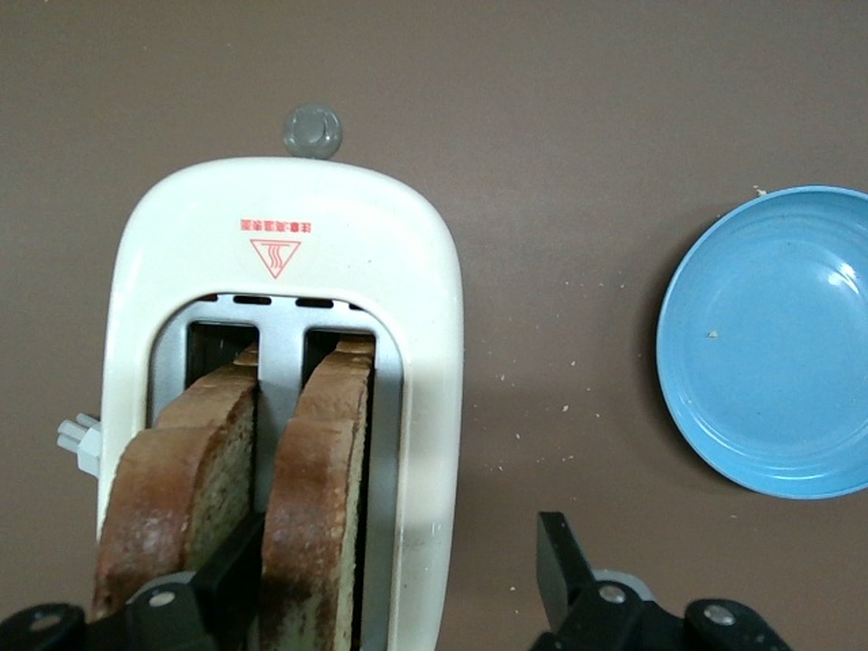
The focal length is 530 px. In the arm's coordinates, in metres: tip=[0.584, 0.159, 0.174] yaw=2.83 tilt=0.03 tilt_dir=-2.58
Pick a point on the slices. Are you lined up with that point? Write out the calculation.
Slices: at (185, 474)
Going straight down, the gripper lands at: (409, 502)
Gap right in the picture ≈ -0.053 m
Gap up in the picture ≈ 0.029 m
Picture right, in the arm's axes = (cos(yaw), sin(yaw)) = (cos(2.83), sin(2.83)) = (-0.952, 0.307)
Picture up, in the arm's axes = (-sin(yaw), cos(yaw)) = (-0.307, -0.952)
Move = gap right · picture right + gap up · picture up = -0.053 · (-0.952, 0.307) + 0.029 · (-0.307, -0.952) = (0.042, -0.044) m
Goal = tip + move = (0.584, 0.159) + (0.042, -0.044) = (0.626, 0.115) m
Distance to move = √(0.042² + (-0.044)²) = 0.061 m
Lined up (within 0.02 m)? 0.061 ≥ 0.02, so no
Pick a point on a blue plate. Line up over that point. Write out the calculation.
Blue plate: at (773, 341)
Going straight down, the gripper lands at: (409, 502)
Gap right in the picture ≈ 0.237 m
Gap up in the picture ≈ 0.040 m
Picture right, in the arm's axes = (cos(yaw), sin(yaw)) = (cos(2.83), sin(2.83)) = (-0.952, 0.307)
Picture up, in the arm's axes = (-sin(yaw), cos(yaw)) = (-0.307, -0.952)
Move = gap right · picture right + gap up · picture up = 0.237 · (-0.952, 0.307) + 0.040 · (-0.307, -0.952) = (-0.238, 0.035) m
Goal = tip + move = (0.584, 0.159) + (-0.238, 0.035) = (0.346, 0.194) m
Distance to move = √((-0.238)² + 0.035²) = 0.241 m
Lined up before the move (within 0.02 m)? 0.241 ≥ 0.02, so no
